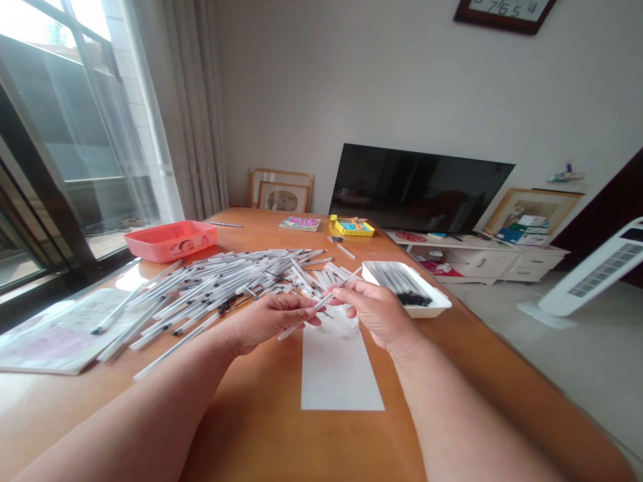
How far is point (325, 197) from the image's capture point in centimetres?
167.7

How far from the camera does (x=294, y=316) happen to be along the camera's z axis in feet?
0.928

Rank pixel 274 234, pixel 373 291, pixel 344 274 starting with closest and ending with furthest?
1. pixel 373 291
2. pixel 344 274
3. pixel 274 234

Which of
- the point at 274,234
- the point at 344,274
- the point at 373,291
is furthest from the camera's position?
the point at 274,234

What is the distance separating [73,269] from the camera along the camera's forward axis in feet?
2.628

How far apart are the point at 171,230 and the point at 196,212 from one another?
0.601 meters

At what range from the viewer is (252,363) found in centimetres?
29.2

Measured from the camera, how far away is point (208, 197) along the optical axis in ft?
3.973

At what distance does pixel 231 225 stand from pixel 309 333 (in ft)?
2.312

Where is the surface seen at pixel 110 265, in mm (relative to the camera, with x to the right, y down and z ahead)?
(-899, 138, 878)

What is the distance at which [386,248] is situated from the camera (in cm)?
82.8

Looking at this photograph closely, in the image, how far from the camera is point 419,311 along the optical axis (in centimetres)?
41.6

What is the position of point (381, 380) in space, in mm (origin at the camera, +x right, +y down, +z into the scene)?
(84, 258, 292)

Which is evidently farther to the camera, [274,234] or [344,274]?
[274,234]

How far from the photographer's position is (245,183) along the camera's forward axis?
1.771m

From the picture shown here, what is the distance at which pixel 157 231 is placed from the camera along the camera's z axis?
0.617 metres

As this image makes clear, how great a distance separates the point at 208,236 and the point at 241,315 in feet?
1.491

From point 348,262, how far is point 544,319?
2.208m

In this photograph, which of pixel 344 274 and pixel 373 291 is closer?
pixel 373 291

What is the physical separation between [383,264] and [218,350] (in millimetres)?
448

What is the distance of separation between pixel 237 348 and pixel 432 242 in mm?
1981

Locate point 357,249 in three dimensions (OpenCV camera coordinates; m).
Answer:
(0.128, 0.038, 0.774)
